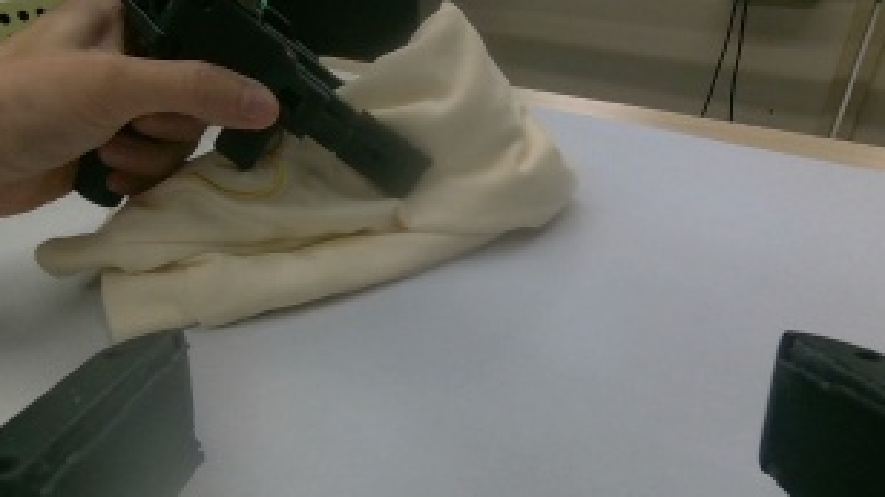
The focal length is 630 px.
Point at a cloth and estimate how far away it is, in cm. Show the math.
Location: (231, 245)
Edges: (118, 338), (516, 102)
Span in pixels = √((516 − 118)² + (338 − 102)²) = 463 px
Physical span ≈ 20.3 cm
Depth = focal length × physical span ÷ span in pixels = 630 × 20.3 ÷ 463 = 27.6 cm
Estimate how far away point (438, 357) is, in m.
0.237
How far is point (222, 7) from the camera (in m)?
0.218
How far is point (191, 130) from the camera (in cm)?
25.5
